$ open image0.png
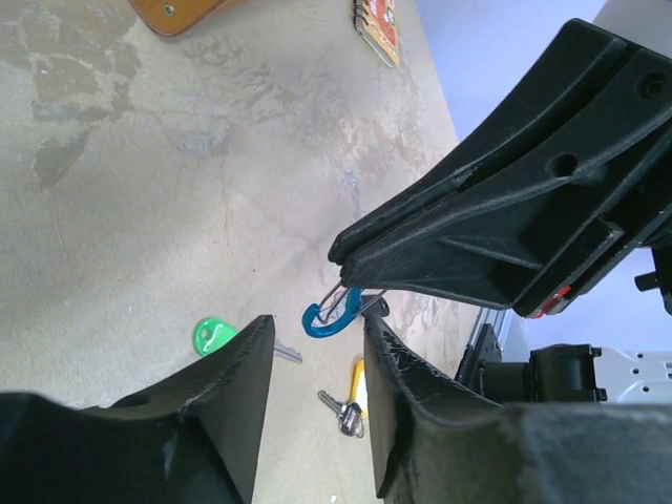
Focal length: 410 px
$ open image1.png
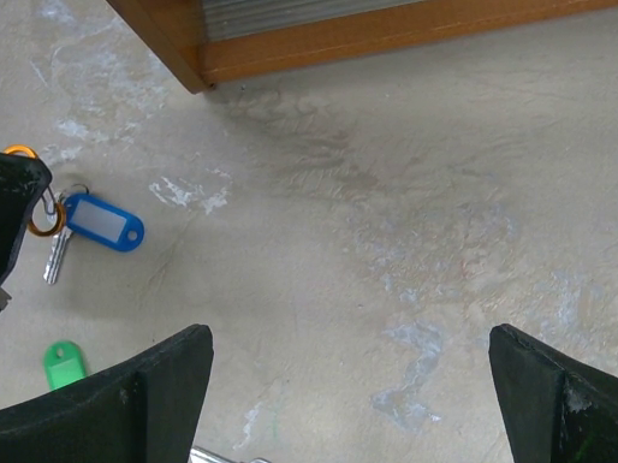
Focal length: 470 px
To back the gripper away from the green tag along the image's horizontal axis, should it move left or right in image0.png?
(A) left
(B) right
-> B
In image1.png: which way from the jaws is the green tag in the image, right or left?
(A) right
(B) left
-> B
